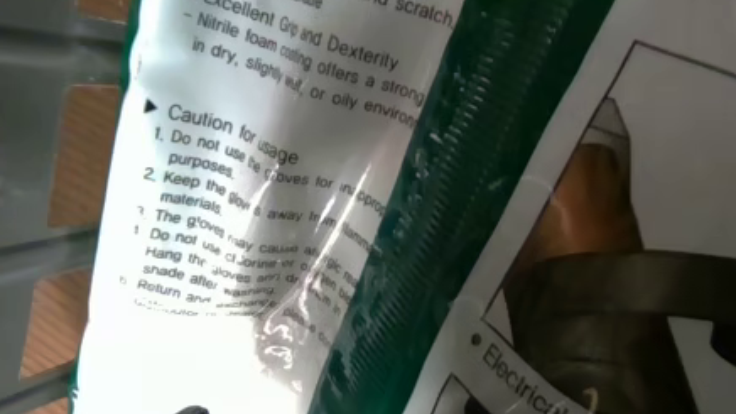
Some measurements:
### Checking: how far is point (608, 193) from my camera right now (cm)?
7.9

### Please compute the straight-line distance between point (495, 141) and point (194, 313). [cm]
7.4

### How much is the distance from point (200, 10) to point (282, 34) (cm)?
1.7

